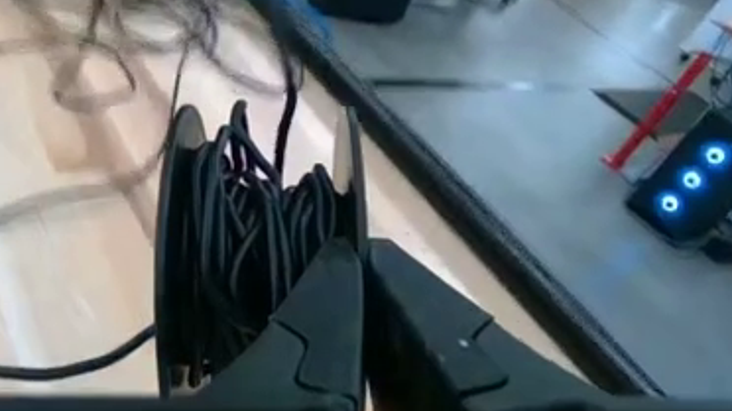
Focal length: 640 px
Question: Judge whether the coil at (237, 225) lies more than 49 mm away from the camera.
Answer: Yes.

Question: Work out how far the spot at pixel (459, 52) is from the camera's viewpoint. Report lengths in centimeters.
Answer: 319.3 cm.

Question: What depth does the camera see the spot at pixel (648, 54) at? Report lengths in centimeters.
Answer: 482.0 cm.

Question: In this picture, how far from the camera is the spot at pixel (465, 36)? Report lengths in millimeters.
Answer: 3425 mm.

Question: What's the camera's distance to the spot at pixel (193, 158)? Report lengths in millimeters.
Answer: 108 mm.

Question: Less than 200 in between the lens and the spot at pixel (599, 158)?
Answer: Yes.

